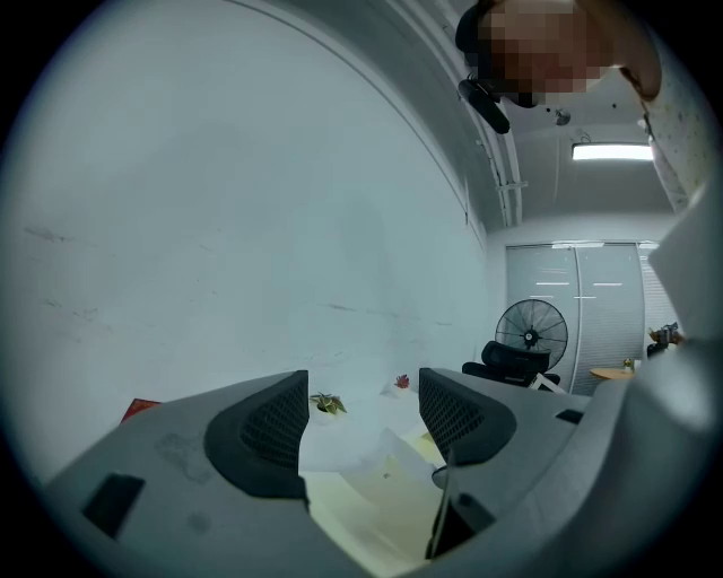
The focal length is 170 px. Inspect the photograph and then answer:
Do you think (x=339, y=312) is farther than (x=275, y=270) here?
Yes

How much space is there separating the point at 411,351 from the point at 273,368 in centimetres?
57.9

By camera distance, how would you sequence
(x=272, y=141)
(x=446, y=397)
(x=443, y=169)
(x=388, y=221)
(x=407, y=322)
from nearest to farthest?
(x=446, y=397) → (x=272, y=141) → (x=388, y=221) → (x=407, y=322) → (x=443, y=169)

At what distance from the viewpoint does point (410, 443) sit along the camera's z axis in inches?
10.04

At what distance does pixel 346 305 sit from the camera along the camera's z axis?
1.569 feet

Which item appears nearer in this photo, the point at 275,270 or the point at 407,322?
the point at 275,270

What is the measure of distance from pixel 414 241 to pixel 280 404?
76.4cm

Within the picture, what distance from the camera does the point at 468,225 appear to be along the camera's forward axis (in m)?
1.44

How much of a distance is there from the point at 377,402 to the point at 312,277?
1.529 ft

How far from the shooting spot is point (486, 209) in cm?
232.8

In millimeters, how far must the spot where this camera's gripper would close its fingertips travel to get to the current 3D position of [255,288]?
314

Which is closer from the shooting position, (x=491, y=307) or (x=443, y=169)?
(x=443, y=169)

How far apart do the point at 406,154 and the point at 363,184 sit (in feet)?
1.42

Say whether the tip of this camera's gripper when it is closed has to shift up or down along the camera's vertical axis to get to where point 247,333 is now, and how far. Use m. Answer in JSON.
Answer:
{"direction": "down", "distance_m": 0.041}

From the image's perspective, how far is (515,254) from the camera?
2.02 metres

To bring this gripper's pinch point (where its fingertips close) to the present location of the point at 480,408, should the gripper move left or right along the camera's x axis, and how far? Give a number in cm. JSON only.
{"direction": "right", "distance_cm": 3.4}

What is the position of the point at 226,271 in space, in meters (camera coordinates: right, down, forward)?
(-0.265, -0.032, 0.276)

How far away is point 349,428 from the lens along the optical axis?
1.182ft

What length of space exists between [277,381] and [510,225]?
10.548 feet

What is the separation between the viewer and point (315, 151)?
393mm

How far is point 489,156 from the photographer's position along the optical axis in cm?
116.7

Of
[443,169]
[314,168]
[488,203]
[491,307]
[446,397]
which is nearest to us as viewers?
[446,397]

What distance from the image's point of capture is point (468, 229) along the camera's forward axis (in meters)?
1.44

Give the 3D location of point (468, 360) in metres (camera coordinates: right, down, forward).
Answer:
(1.073, 0.753, 1.518)

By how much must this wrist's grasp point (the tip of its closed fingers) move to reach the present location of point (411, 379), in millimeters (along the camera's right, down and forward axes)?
(219, 384, 625)

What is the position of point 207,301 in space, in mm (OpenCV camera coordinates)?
(-292, 27, 251)

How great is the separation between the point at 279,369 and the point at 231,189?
1.332 feet
